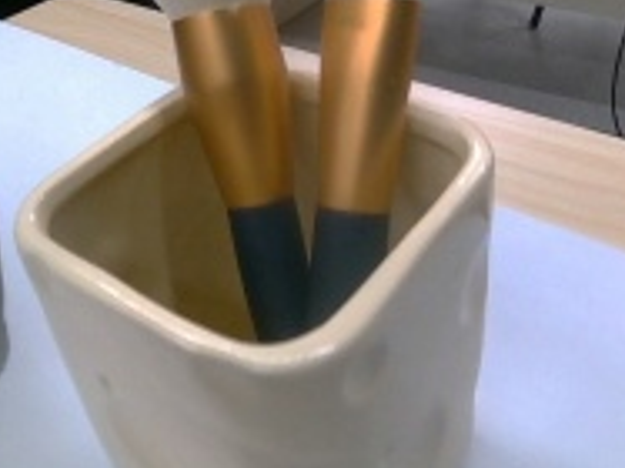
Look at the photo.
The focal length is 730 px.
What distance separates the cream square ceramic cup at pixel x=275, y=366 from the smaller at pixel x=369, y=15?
7.7 cm
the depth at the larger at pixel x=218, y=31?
15.6 cm
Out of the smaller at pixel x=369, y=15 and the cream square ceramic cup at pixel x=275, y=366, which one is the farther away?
The smaller
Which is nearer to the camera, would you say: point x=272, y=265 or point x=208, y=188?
Point x=272, y=265
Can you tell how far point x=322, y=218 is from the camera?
16.2 cm
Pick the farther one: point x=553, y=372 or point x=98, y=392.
Point x=553, y=372
